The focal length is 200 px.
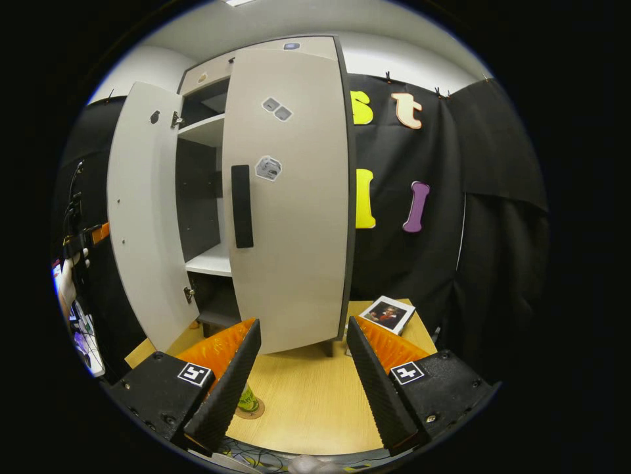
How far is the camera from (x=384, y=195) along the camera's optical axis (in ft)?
3.153

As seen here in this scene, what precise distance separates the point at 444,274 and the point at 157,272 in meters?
1.365

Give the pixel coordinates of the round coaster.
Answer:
(258,413)

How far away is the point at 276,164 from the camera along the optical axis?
32.6cm

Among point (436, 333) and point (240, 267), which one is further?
point (436, 333)

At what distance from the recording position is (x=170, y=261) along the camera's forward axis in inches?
17.50

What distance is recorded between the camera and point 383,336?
108 millimetres

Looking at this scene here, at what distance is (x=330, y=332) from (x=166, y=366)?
466 millimetres

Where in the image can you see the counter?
(305, 401)

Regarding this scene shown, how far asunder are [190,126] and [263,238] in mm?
470

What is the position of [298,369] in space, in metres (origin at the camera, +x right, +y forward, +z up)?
(-0.041, 0.448, -0.431)

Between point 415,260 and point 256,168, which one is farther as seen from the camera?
point 415,260

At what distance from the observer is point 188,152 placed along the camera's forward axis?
0.501 m

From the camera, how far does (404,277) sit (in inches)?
40.97

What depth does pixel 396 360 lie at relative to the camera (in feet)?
0.261

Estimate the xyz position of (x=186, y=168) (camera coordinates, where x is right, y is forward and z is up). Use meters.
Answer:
(-0.415, 0.510, 0.269)

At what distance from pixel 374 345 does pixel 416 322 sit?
28.53 inches

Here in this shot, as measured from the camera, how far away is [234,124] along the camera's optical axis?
10.93 inches
